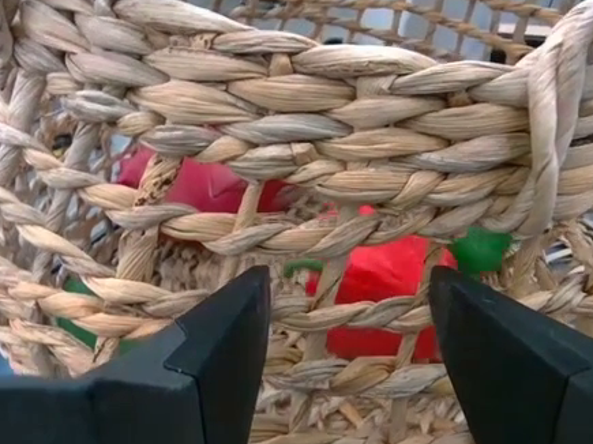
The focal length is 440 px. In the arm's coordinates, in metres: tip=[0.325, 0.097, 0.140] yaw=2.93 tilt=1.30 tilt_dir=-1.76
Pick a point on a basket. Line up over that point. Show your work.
Basket: at (570, 149)
Spot straight below the gripper: (349, 291)
Error right in the image ≈ 0.054 m
Error up in the image ≈ 0.014 m
Image right, in the arm's axes = (cos(yaw), sin(yaw)) = (cos(2.93), sin(2.93)) = (-0.978, 0.210)
Image up, in the arm's axes = (-sin(yaw), cos(yaw)) = (-0.210, -0.978)
Move = error right × image right + error up × image up = 0.054 × (-0.978, 0.210) + 0.014 × (-0.210, -0.978) = (-0.056, -0.002) m
New position = tip + move = (0.325, 0.097) + (-0.056, -0.002) = (0.269, 0.095) m
Length of the move = √((-0.056)² + (-0.002)²) = 0.056 m
Lined up before moving (within 0.02 m)? 0.056 ≥ 0.02, so no
